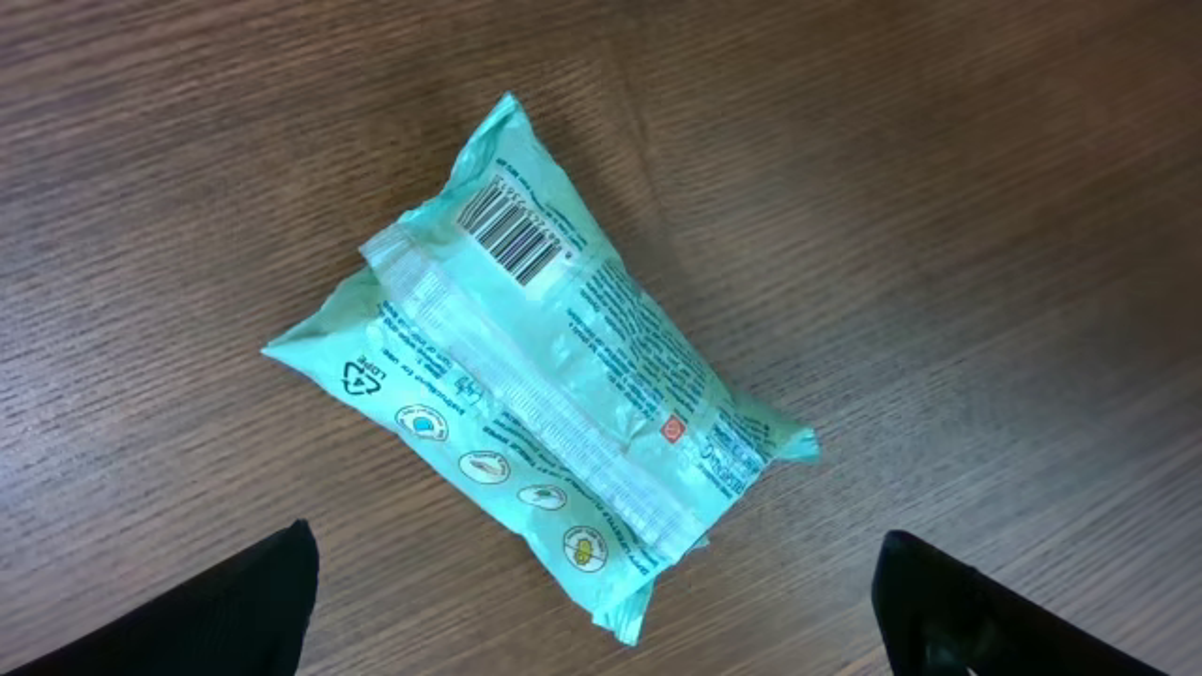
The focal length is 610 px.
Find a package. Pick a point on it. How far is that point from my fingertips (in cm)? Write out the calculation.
Where the fingertips would meet: at (594, 559), depth ≈ 9.5 cm
Package: at (494, 340), depth ≈ 13.4 cm
Forward = object depth - fingertip depth = 13.4 - 9.5 = 3.9 cm
Right of the fingertips ≈ -2.2 cm
Down from the fingertips ≈ -3.4 cm
Straight-line distance = sqrt(forward^2 + right^2 + down^2) = sqrt(3.9^2 + (-2.2)^2 + (-3.4)^2) = 5.6 cm
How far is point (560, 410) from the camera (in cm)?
13.8
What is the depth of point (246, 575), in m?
0.077
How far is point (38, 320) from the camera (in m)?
0.141
